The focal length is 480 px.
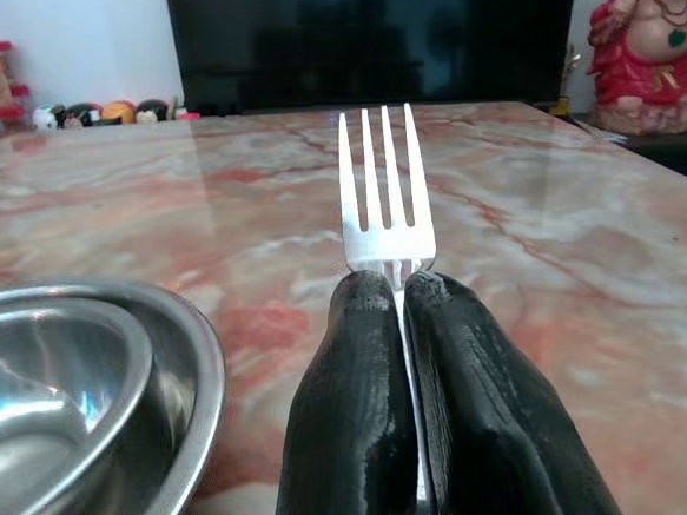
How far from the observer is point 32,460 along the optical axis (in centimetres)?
15.8

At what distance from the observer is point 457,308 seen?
3.02 inches

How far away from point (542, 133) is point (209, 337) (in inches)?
21.50

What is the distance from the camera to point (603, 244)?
30.9 centimetres

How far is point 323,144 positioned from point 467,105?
0.307 m

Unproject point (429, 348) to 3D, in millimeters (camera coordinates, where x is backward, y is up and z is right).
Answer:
(-73, -14, 13)

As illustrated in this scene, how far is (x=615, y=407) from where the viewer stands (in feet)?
0.607

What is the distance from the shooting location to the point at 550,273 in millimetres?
279

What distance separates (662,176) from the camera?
429 mm

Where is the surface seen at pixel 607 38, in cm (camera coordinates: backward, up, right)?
(-117.9, 55.6, 66.8)

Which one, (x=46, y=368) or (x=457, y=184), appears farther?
(x=457, y=184)

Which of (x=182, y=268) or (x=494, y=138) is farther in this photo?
(x=494, y=138)

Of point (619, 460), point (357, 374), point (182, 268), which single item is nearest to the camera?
point (357, 374)

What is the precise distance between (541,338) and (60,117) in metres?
1.556

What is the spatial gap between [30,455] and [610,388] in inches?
8.64

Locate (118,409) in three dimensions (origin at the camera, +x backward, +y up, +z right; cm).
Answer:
(-13.4, -4.3, -6.4)

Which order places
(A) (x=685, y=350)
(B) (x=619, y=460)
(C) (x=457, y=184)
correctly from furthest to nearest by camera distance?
(C) (x=457, y=184)
(A) (x=685, y=350)
(B) (x=619, y=460)

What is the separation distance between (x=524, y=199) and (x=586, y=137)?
0.810 ft

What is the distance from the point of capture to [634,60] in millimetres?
1192

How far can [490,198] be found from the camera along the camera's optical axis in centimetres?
39.2

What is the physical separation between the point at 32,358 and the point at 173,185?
329 mm

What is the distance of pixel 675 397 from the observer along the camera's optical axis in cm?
18.8
